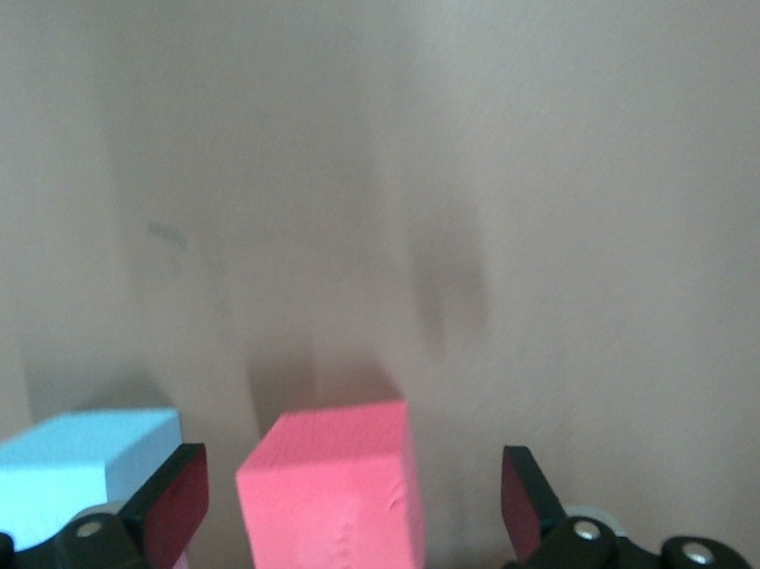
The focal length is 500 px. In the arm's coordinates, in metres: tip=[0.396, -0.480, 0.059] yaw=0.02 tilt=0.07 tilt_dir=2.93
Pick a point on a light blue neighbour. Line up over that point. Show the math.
Light blue neighbour: pixel (71, 468)
Spot straight below the gripper: (354, 474)
Gap right in the image ≈ -0.104 m
Gap up in the image ≈ -0.004 m
Image right, in the arm's axes = (cos(yaw), sin(yaw)) = (cos(0.02), sin(0.02)) = (1.000, 0.020)
Image up, in the arm's axes = (-sin(yaw), cos(yaw)) = (-0.020, 1.000)
Move = gap right * image right + gap up * image up = -0.104 * (1.000, 0.020) + (-0.004) * (-0.020, 1.000) = (-0.104, -0.006) m
New position = tip + move = (0.396, -0.480) + (-0.104, -0.006) = (0.292, -0.486) m
Length of the move = sqrt((-0.104)^2 + (-0.006)^2) = 0.104 m
Lined up before the move (within 0.02 m)? 0.104 >= 0.02, so no
